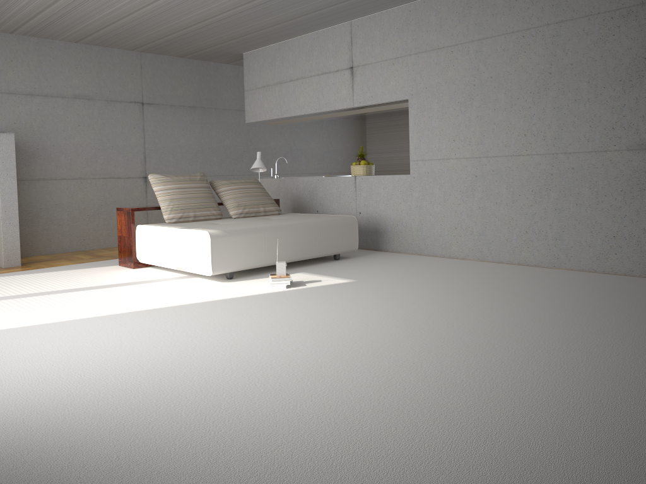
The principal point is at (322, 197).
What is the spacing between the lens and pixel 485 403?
2.46m

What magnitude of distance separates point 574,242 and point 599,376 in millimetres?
3130

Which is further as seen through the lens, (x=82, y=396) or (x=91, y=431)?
(x=82, y=396)

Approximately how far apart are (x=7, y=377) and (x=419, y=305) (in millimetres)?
2792

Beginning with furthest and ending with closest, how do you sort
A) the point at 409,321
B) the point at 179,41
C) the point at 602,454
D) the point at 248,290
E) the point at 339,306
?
the point at 179,41 → the point at 248,290 → the point at 339,306 → the point at 409,321 → the point at 602,454

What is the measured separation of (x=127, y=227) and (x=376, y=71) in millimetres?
3715

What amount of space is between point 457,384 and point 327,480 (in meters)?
1.03

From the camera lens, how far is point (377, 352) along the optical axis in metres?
3.21

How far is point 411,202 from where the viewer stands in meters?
7.06

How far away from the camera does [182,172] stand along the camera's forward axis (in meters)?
9.67

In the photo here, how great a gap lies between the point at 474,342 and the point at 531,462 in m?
1.40

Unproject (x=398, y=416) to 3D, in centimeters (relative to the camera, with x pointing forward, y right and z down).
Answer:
(236, 32, 93)

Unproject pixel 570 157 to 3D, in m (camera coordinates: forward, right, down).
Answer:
(5.60, 2.49, -0.40)

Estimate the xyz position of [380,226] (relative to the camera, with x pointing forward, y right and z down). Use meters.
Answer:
(7.44, 0.77, 0.39)

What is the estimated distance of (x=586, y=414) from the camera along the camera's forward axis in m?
2.33

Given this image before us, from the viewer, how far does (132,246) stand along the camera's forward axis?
6545 mm

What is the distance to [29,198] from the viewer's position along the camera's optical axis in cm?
797

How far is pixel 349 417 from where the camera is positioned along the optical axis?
2.36 m

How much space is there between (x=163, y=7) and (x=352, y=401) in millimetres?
5757

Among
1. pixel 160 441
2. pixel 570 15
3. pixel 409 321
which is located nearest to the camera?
pixel 160 441

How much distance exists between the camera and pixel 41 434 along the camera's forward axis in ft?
7.51

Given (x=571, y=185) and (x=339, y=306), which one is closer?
(x=339, y=306)

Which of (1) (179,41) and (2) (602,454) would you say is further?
(1) (179,41)
